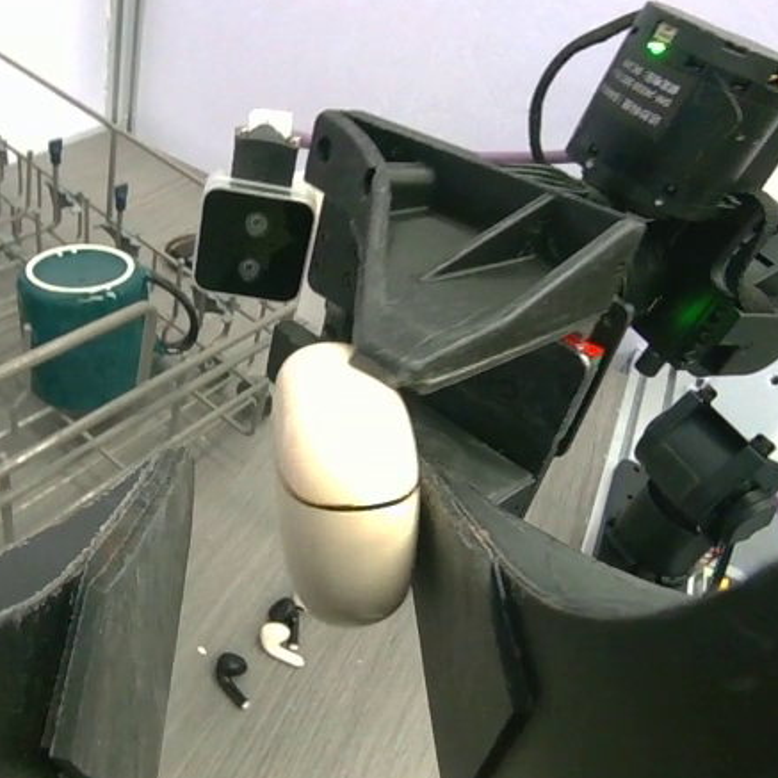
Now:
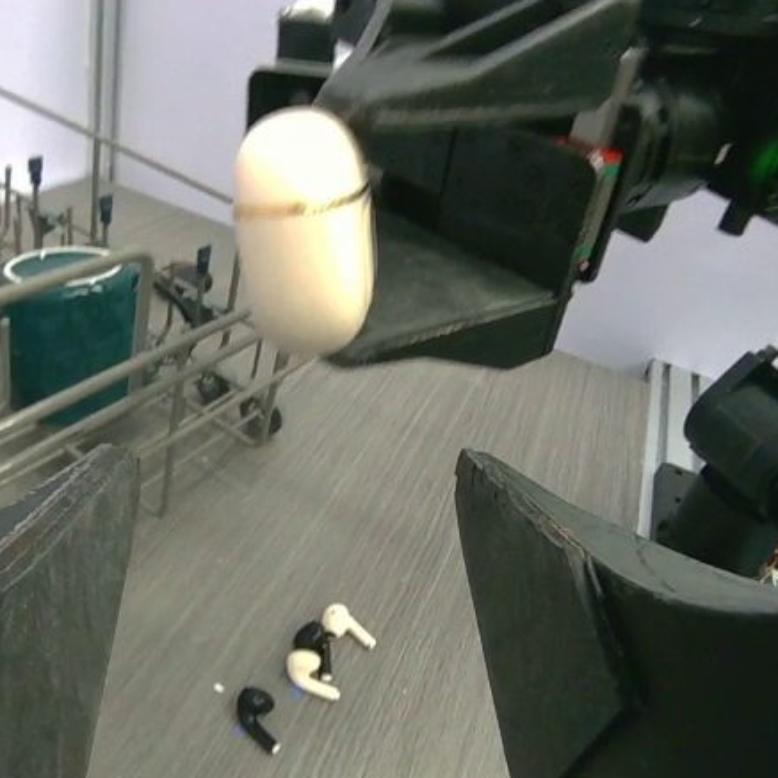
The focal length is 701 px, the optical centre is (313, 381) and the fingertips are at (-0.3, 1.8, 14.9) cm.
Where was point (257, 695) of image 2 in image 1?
[233, 659]
